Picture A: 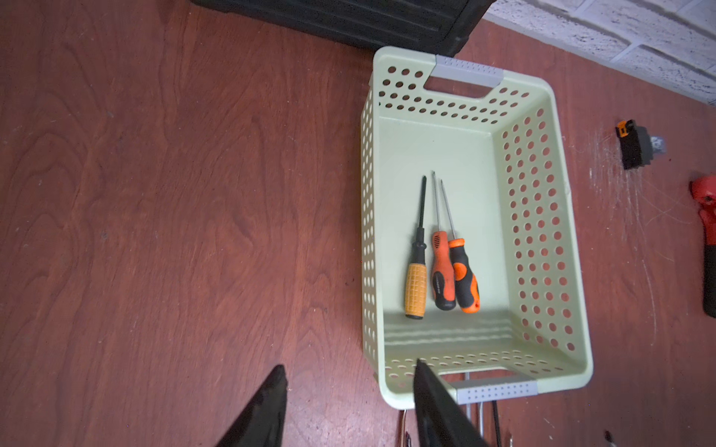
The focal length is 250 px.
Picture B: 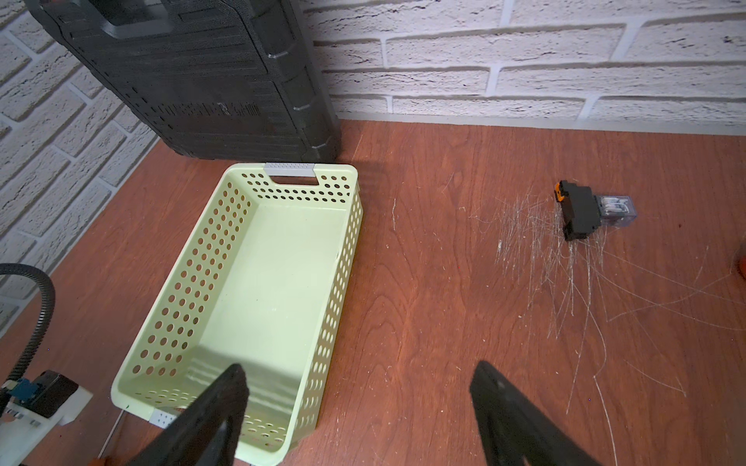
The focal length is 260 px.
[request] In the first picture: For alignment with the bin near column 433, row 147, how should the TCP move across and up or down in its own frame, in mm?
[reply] 108 right, 31 up
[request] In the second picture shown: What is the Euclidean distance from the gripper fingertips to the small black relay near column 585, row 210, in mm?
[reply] 353
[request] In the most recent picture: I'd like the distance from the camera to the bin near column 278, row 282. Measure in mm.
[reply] 382
